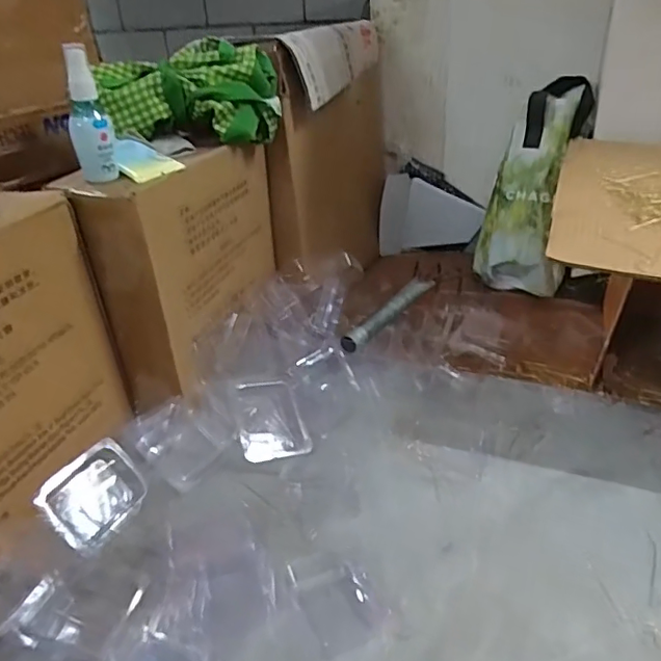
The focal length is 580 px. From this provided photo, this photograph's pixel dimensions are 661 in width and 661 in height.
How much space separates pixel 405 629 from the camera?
1.447 ft

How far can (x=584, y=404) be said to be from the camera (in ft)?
2.172

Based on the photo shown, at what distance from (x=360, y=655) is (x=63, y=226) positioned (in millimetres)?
450

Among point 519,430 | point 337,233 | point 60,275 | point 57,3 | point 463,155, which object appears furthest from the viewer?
point 463,155

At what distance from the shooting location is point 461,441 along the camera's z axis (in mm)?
621

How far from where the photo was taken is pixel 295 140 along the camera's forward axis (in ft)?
2.539

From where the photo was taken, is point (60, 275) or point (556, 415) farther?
point (556, 415)

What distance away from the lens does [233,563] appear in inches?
19.31

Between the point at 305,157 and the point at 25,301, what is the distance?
428 mm

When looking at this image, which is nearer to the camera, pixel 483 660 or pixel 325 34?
pixel 483 660

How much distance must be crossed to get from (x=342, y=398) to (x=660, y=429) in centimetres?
34.2

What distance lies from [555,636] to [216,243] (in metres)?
0.515

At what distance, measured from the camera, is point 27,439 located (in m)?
0.530

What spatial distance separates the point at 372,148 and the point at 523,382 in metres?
0.492

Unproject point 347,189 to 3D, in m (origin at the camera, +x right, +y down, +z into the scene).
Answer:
(0.028, -0.226, 0.933)

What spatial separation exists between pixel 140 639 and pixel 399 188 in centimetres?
80.5

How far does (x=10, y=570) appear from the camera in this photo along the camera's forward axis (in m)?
0.514

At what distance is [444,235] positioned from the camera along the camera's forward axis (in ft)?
3.521

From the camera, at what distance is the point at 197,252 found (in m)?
0.650

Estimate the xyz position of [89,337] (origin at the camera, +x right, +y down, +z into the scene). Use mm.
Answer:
(-246, 7, 593)

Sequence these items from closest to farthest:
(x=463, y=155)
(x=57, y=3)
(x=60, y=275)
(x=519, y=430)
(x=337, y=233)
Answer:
(x=60, y=275)
(x=519, y=430)
(x=57, y=3)
(x=337, y=233)
(x=463, y=155)

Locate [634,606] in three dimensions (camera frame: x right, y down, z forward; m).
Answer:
(0.235, 0.213, 0.448)

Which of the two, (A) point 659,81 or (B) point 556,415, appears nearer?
(B) point 556,415
